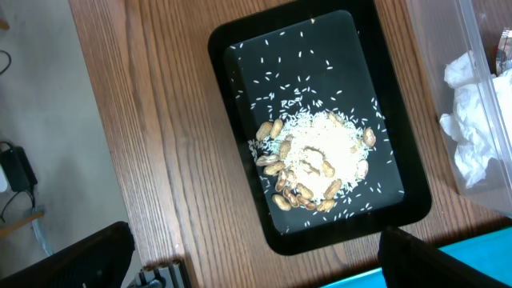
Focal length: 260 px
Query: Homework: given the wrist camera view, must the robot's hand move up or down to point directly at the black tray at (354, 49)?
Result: Up
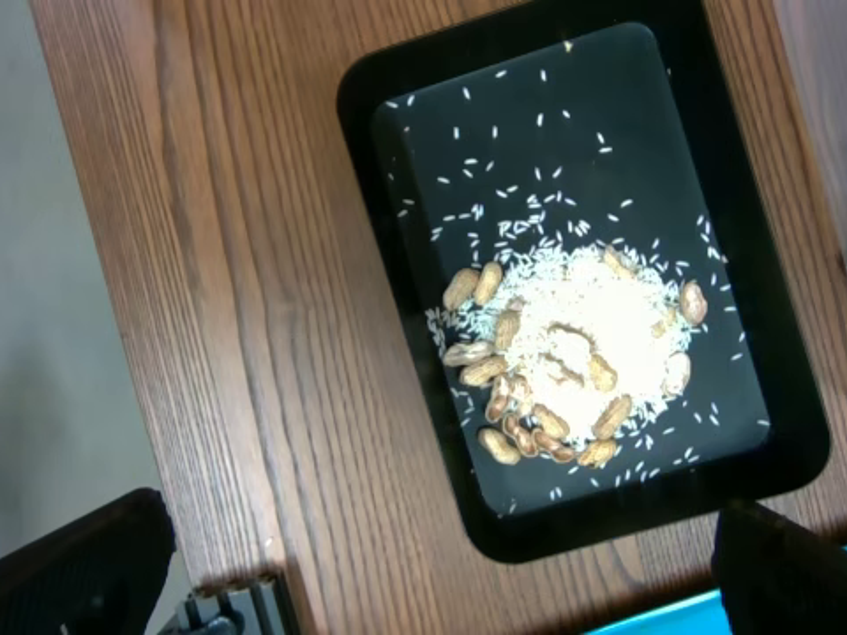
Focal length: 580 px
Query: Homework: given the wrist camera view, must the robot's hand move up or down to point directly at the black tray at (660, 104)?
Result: Up
